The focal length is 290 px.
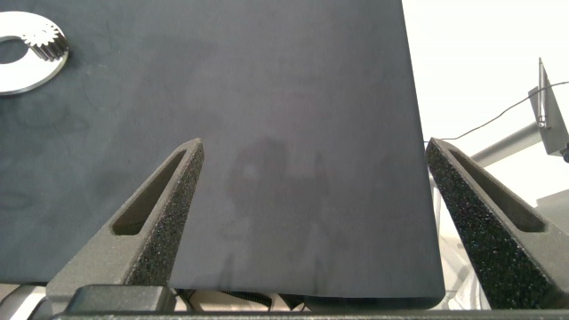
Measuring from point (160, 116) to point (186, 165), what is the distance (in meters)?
0.330

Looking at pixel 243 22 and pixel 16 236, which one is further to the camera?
pixel 243 22

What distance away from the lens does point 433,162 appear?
4.64 inches

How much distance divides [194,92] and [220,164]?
4.75 inches

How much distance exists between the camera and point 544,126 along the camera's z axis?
23.78 inches

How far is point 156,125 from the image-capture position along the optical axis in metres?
0.390

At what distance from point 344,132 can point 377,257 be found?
0.177 metres

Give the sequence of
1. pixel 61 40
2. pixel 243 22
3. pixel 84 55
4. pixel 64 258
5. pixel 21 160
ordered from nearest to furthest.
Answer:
pixel 64 258 < pixel 21 160 < pixel 61 40 < pixel 84 55 < pixel 243 22

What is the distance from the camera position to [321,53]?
0.479 meters

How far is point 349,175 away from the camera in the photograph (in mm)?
402

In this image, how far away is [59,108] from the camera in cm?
38.1

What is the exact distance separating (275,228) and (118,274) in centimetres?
30.1

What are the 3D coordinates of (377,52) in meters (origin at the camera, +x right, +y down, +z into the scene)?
(0.154, -0.188, 0.498)

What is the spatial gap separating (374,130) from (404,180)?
0.087 meters

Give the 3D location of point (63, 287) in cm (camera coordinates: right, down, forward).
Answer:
(-5.0, 2.8, 6.3)

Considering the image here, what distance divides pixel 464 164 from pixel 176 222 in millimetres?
103

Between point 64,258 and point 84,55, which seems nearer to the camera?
point 64,258

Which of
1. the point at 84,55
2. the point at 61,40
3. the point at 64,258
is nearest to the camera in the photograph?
the point at 64,258

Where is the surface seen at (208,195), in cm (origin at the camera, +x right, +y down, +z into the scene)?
(-10.1, 4.4, 36.5)

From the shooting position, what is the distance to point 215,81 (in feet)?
1.411

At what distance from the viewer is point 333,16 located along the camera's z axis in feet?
1.698

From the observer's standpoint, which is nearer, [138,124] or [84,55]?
[138,124]

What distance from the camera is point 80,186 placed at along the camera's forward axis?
34.6 cm
